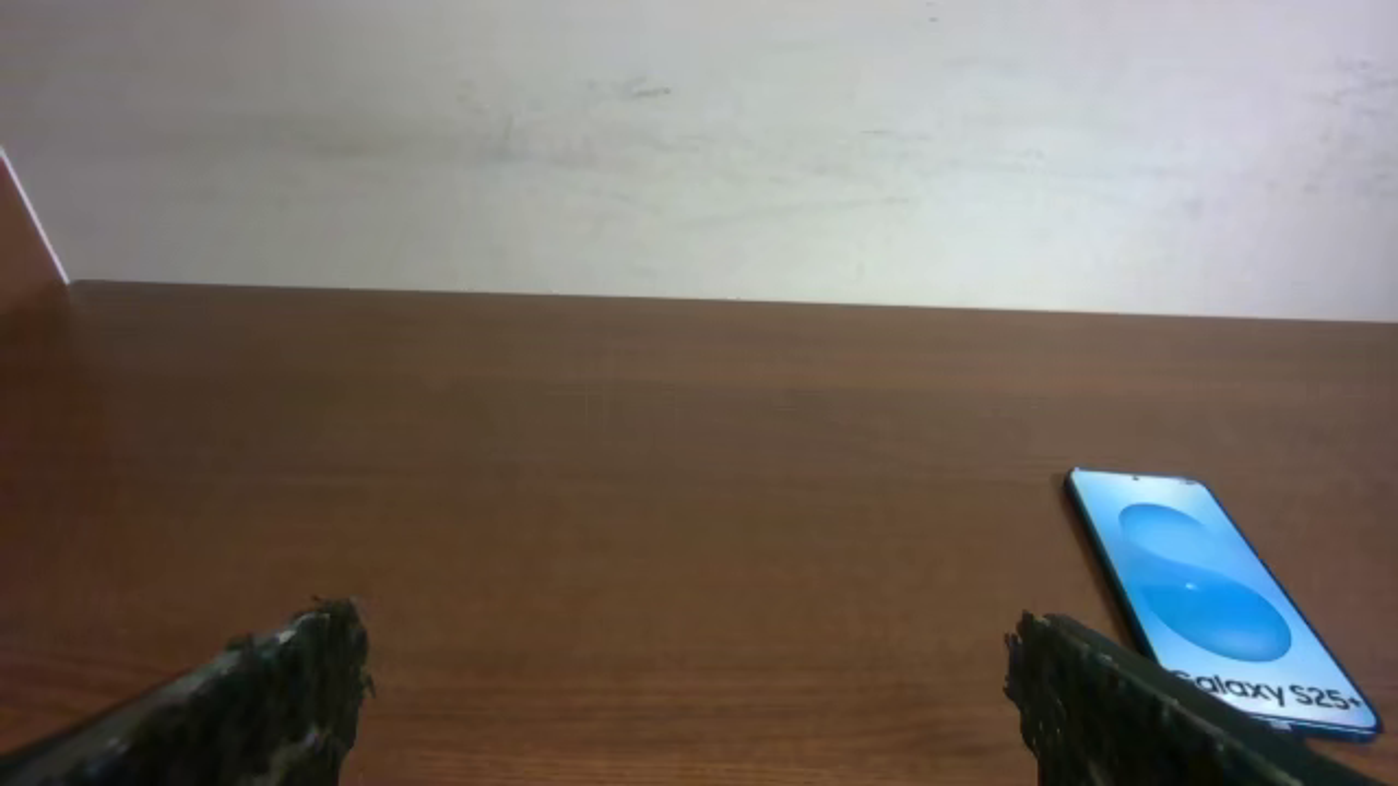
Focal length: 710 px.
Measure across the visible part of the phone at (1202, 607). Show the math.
True span: about 15.7 cm
Edges: (1100, 471), (1295, 729)
Apparent span = sqrt((1295 - 1100)^2 + (729 - 471)^2) = 323 px
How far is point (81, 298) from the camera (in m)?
0.600
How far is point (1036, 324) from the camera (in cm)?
60.3
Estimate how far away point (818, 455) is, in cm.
43.0
